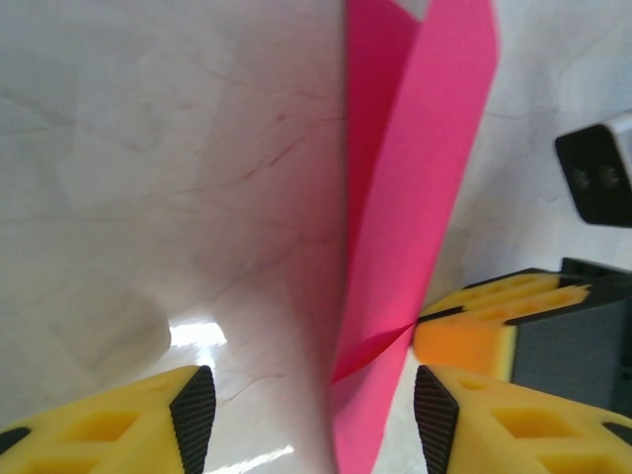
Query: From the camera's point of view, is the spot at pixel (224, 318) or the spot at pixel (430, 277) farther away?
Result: the spot at pixel (430, 277)
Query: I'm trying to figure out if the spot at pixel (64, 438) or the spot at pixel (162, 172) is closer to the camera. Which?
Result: The spot at pixel (64, 438) is closest.
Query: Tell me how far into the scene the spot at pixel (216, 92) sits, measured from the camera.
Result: Somewhere near 3.6 inches.
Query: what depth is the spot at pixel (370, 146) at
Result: Somewhere near 4.8 inches.
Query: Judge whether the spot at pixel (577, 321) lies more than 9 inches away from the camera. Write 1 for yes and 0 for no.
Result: 0
